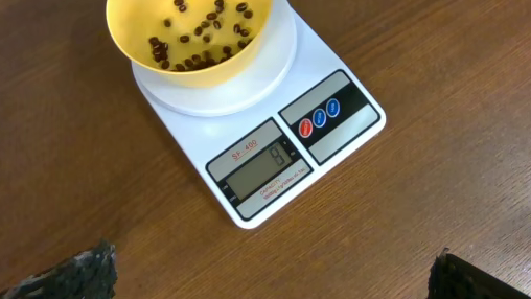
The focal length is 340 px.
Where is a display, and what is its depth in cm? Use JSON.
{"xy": [271, 160], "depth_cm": 27.2}
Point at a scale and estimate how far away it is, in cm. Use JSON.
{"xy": [261, 142], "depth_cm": 27.4}
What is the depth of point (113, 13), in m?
0.243
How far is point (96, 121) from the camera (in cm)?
30.7
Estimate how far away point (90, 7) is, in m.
0.346
